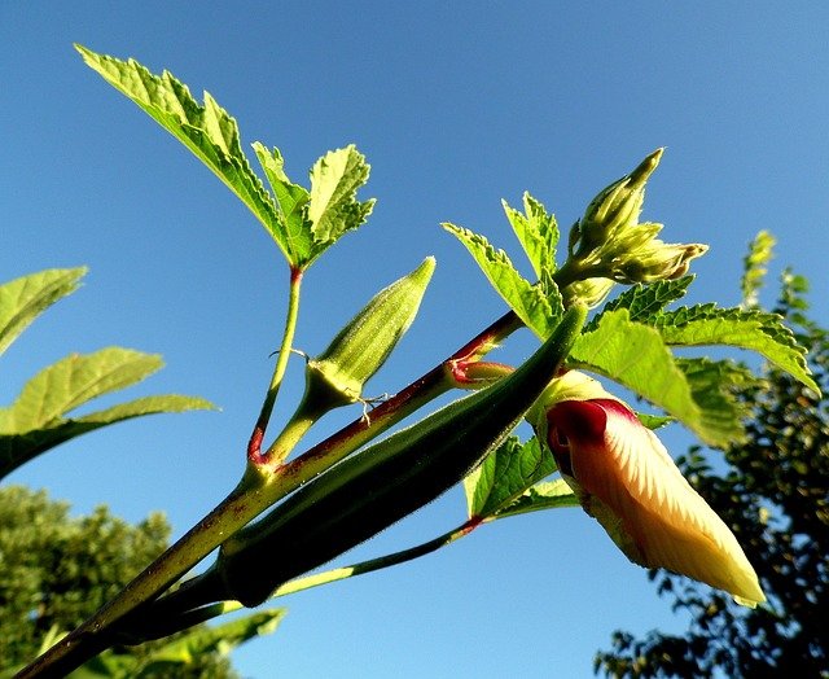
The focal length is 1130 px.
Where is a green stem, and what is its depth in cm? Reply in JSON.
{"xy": [254, 499], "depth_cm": 29.4}
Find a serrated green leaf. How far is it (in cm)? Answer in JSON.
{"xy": [194, 131], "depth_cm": 32.8}
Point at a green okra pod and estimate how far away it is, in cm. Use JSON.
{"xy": [384, 481], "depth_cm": 29.5}
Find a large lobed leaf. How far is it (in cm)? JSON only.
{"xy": [233, 167], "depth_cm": 33.9}
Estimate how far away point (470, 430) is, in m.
0.297
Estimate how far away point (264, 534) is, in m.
0.292
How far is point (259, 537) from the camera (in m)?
0.292
